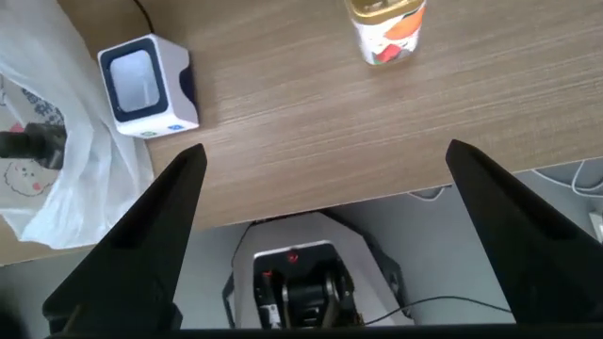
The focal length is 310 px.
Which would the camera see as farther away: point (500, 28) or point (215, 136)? Point (215, 136)
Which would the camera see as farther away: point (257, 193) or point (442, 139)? Point (257, 193)
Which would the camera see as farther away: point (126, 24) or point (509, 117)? Point (126, 24)
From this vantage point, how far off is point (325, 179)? 37.3 cm
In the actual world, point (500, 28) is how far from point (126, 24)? 48.3 cm
